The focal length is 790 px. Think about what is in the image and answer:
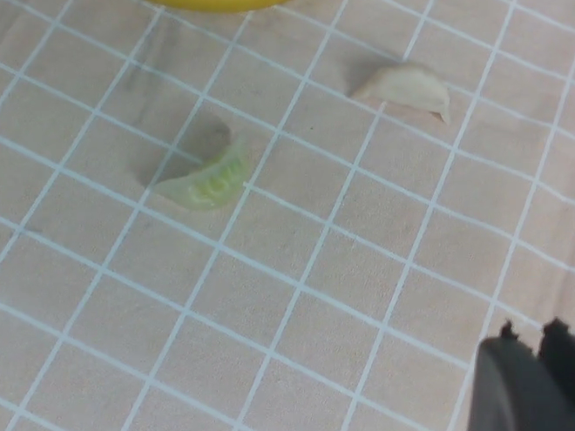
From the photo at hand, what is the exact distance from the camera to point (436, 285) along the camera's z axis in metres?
0.438

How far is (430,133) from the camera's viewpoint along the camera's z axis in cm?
47.6

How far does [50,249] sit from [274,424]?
146mm

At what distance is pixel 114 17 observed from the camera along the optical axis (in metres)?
0.466

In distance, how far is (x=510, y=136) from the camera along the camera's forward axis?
19.10 inches

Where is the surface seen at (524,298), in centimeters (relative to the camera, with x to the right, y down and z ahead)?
(12.8, 4.5, 44.5)

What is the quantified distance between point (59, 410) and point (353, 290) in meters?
0.163

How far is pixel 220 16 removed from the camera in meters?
0.481

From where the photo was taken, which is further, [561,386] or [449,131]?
[449,131]

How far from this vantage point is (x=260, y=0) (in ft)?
1.574

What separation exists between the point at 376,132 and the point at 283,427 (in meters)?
0.180

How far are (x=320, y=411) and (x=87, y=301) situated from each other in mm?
130

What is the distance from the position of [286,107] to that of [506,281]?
0.157 m

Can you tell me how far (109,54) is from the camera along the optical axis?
17.93 inches

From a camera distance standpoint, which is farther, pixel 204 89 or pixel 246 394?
pixel 204 89

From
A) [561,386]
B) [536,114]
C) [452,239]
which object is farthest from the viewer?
[536,114]

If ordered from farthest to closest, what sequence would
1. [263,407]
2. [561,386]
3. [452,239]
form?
1. [452,239]
2. [263,407]
3. [561,386]

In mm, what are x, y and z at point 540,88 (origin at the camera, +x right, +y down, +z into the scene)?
(155, -79, 504)

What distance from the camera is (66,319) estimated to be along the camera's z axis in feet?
1.285

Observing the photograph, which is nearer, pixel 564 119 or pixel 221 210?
pixel 221 210

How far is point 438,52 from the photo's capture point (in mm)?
501

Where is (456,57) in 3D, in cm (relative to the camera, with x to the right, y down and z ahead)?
(10.4, -9.9, 50.2)

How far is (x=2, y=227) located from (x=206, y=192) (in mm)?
109
